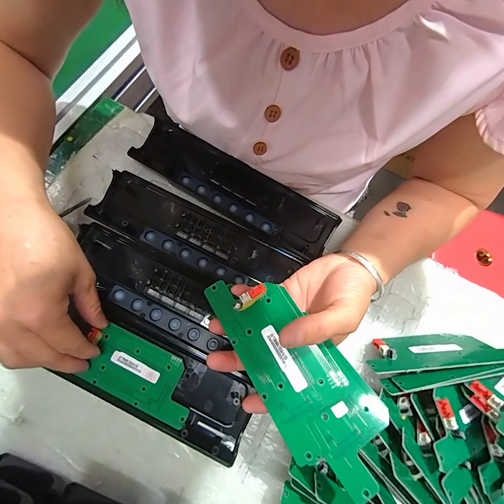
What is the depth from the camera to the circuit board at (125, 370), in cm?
24.8
